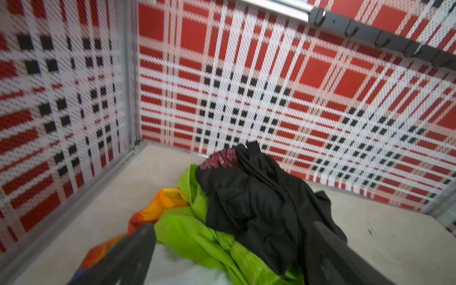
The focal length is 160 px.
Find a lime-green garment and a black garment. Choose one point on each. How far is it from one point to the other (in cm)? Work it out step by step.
Lime-green garment: at (211, 247), depth ≈ 21.3 cm
Black garment: at (265, 207), depth ≈ 23.3 cm
Offset in the image plane ≈ 8.8 cm
Depth offset = 23.3 - 21.3 = 2.0 cm
Total distance = √(offset in the image plane² + depth offset²) = √(8.8² + 2.0²) = 9.0 cm
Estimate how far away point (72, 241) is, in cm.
27.3
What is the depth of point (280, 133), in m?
0.58
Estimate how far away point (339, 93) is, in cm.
50.2
